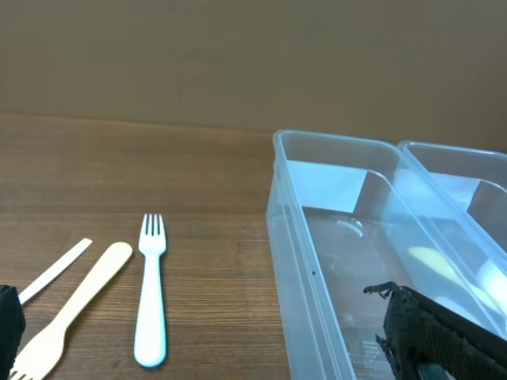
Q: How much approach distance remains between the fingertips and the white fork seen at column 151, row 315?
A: roughly 142 millimeters
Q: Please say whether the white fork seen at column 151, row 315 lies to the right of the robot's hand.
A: no
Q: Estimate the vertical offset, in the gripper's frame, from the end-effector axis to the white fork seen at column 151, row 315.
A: down: 157 millimeters
